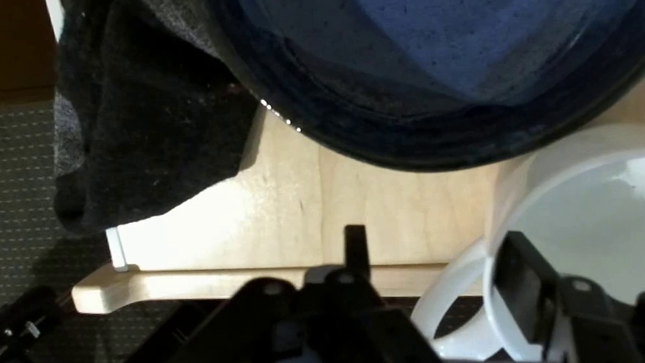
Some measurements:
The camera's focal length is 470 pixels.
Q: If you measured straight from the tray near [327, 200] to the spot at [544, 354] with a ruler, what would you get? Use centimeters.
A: 16.2
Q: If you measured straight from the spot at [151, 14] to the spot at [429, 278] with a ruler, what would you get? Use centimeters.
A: 19.8
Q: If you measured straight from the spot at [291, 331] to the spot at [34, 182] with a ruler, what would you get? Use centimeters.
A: 129.9
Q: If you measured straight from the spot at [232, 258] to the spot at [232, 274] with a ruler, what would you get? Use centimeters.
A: 1.1
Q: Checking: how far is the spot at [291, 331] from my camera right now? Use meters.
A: 0.113
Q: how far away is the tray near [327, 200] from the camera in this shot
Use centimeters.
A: 27.2
